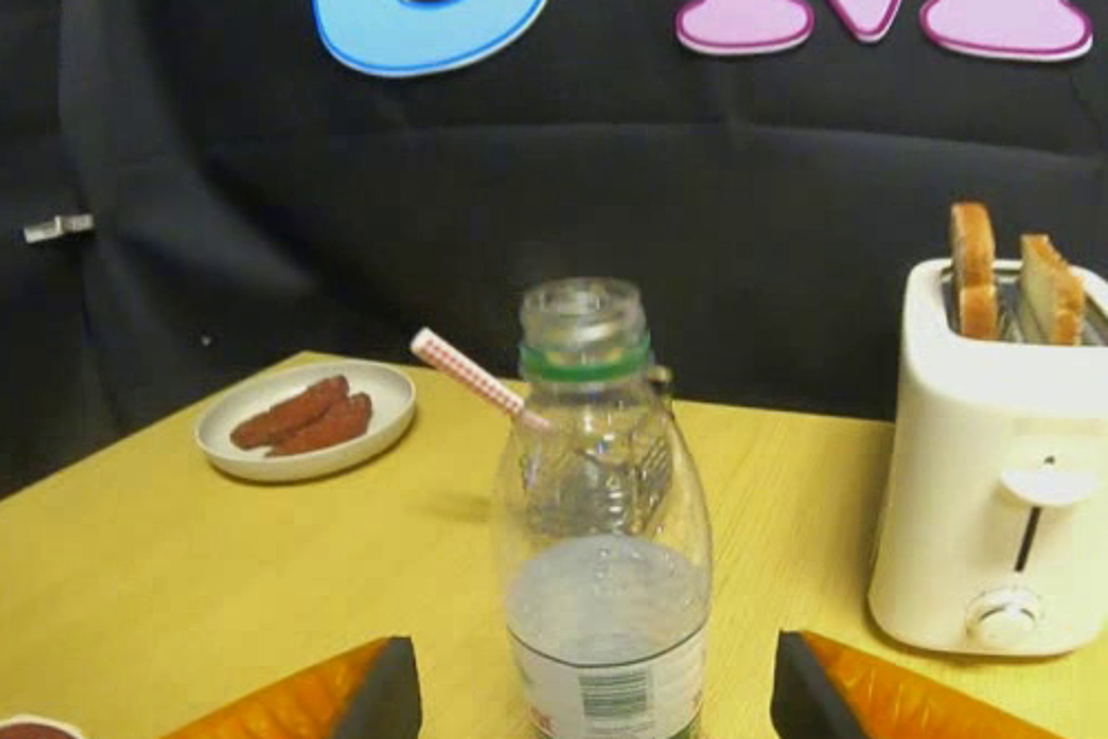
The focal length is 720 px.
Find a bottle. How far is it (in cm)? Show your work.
Pixel: (602, 536)
Edge pixels: (498, 567), (708, 537)
Size in the image = √((708 − 498)² + (567 − 537)²) = 212 px
Physical size ≈ 5.0 cm
Distance = focal length × physical size ÷ size in the image = 720 × 5.0 ÷ 212 = 17.0 cm
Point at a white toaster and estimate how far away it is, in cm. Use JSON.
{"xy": [1033, 425], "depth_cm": 23.3}
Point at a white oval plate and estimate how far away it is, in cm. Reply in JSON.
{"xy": [394, 399], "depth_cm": 61.2}
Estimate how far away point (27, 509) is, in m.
0.480
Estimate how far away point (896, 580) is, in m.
0.296
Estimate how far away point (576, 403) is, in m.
0.158
